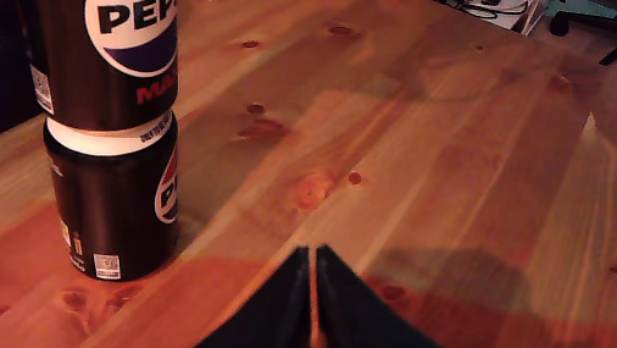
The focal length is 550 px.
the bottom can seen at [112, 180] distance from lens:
0.267m
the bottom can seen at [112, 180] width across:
0.060m
